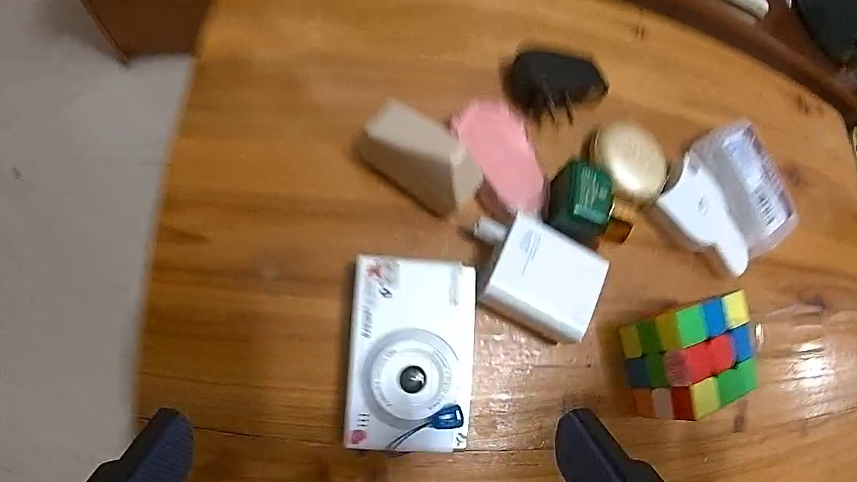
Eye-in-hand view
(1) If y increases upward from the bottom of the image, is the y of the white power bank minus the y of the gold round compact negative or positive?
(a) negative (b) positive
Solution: (a) negative
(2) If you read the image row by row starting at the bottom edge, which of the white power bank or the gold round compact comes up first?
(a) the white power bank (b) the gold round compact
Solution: (a) the white power bank
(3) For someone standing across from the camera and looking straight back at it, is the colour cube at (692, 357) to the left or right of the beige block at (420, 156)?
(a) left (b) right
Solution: (a) left
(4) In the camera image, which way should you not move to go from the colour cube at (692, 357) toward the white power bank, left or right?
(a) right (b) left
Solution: (a) right
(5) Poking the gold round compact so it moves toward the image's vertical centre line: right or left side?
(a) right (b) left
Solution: (a) right
